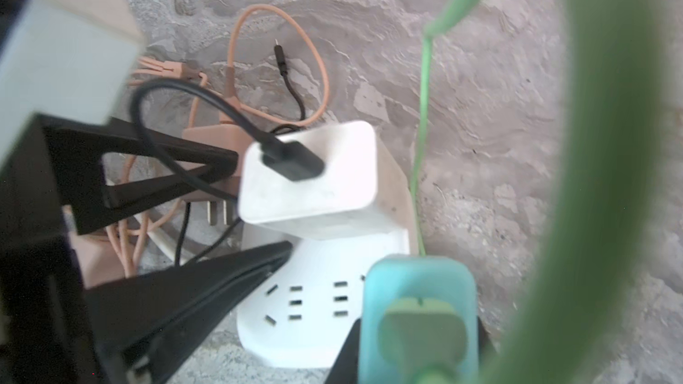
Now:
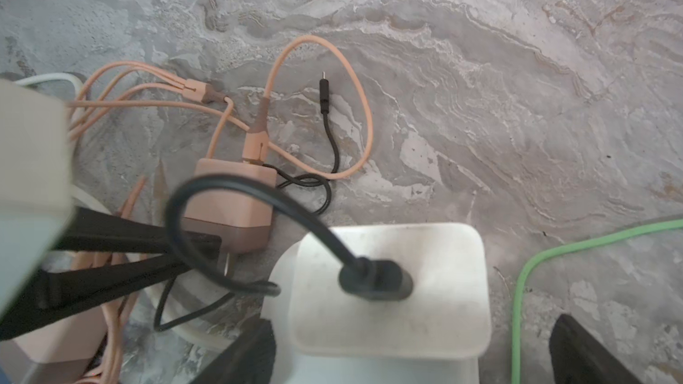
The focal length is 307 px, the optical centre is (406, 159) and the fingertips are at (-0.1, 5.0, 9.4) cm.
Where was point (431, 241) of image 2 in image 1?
[337, 136]
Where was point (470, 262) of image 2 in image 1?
[362, 147]
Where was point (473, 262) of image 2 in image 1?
[364, 146]
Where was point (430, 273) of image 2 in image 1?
[335, 157]
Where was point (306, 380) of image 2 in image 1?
[280, 278]
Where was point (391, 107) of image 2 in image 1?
[344, 63]
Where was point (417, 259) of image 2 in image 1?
[327, 148]
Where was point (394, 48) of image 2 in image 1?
[344, 10]
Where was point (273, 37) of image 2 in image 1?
[237, 15]
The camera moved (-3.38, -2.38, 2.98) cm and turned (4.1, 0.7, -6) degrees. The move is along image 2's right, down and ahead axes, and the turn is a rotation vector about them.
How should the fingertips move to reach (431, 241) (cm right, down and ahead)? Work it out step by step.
Same point in image 1: (337, 136)
Lens distortion: small
With the camera's turn undone = (337, 136) rotated by (-4.1, -0.7, 6) degrees = (335, 151)
Shift in x = 335 - 431 = -96 px
Pixels from centre = 335 - 406 = -71 px
Depth = (focal length × move right - pixels from centre × move ahead) / shift = (307 × (-3.38) - (-71) × 2.98) / (-96) = (-1037.66 - (-211.58)) / (-96) = -826.08 / (-96) = 8.6 cm
Right of the camera = (x - centre x) × depth / focal length = (431 - 406) × 8.6 / 307 = 0.7 cm
Down from the camera = (y - centre y) × depth / focal length = (241 - 159) × 8.6 / 307 = 2.3 cm
From the fingertips = (right, down, depth) - fingertips = (0.7, 2.3, 8.6) - (-0.1, 5.0, 9.4) = (0.8, -2.7, -0.8) cm
Would the fingertips close on that exact spot? no
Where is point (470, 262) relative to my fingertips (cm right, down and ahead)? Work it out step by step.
Same point in image 1: (362, 147)
Lens distortion: small
With the camera's turn undone = (362, 147) rotated by (-4.1, -0.7, 6) degrees = (359, 164)
Shift in x = 359 - 470 = -111 px
Pixels from centre = 359 - 406 = -47 px
Depth = (focal length × move right - pixels from centre × move ahead) / shift = (307 × (-3.38) - (-47) × 2.98) / (-111) = (-1037.66 - (-140.06)) / (-111) = -897.6 / (-111) = 8.1 cm
Right of the camera ≈ 1.7 cm
Down from the camera ≈ 2.5 cm
From the fingertips = (right, down, depth) - fingertips = (1.7, 2.5, 8.1) - (-0.1, 5.0, 9.4) = (1.8, -2.5, -1.3) cm
Would the fingertips close on that exact spot? no
